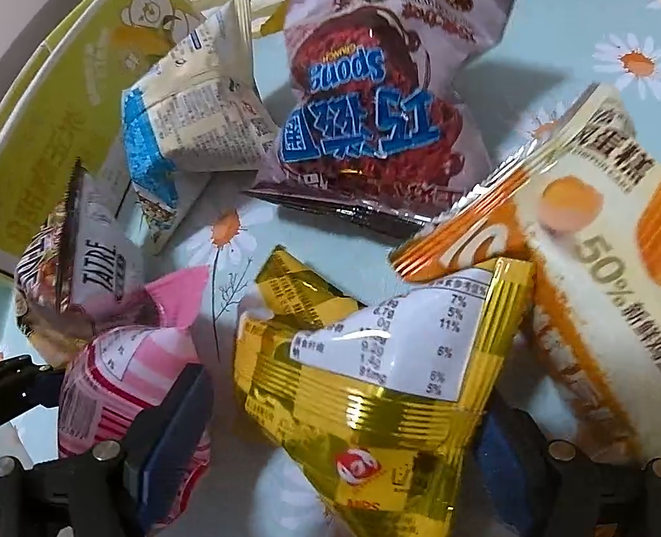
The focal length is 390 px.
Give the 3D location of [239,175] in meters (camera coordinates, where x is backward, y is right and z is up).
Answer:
(-0.225, -0.054, 0.055)

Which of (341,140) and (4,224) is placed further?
(4,224)

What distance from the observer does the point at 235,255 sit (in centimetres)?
20.3

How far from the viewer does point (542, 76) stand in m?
0.15

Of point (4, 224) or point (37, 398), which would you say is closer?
point (37, 398)

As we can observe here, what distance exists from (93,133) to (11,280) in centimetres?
12.5

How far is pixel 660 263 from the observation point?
0.07 meters

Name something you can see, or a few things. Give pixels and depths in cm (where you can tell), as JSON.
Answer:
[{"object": "orange bag", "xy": [642, 294]}, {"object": "mauve bag", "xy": [368, 103], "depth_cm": 12.8}]

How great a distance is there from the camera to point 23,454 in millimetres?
240

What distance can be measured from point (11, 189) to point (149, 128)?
0.13 meters

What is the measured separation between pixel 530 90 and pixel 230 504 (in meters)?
0.24

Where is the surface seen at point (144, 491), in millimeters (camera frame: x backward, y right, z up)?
(-64, -38, -46)

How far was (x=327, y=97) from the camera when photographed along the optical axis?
13.3cm

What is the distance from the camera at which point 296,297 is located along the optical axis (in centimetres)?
13.6

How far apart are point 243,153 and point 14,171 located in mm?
169

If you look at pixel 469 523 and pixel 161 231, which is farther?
pixel 161 231

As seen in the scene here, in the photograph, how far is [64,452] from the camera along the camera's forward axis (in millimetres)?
117

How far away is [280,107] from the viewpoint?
0.23 meters
